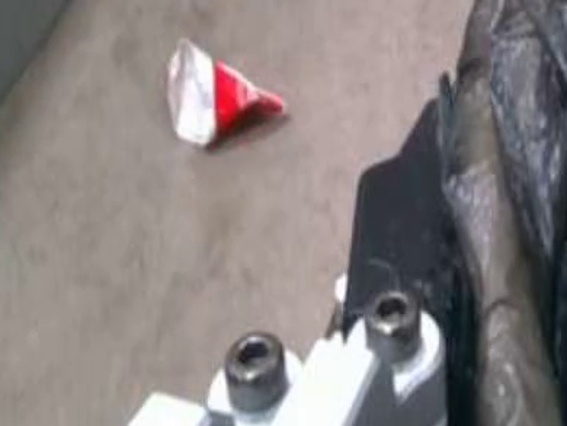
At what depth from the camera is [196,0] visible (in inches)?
41.50

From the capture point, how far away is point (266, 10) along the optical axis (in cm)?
100.3

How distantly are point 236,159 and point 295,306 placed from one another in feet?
0.643

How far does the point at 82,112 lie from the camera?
930 millimetres

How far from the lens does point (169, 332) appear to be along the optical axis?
2.269 feet

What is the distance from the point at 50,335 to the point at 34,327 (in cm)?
2.0

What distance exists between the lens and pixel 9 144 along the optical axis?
0.920 m

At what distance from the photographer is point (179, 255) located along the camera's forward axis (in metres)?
0.747

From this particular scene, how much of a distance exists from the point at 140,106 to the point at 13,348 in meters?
0.284

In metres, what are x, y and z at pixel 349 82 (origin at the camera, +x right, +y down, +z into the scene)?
(0.083, -0.120, 0.870)

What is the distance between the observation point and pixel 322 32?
94.7 centimetres

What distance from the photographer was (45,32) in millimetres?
1068

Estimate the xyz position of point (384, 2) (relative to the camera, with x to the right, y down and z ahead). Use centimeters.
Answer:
(13.9, -21.6, 95.7)

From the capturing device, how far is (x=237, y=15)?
3.326 feet

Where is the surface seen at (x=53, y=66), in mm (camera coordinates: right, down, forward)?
(-299, -149, 1011)

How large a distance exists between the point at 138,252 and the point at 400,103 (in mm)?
312
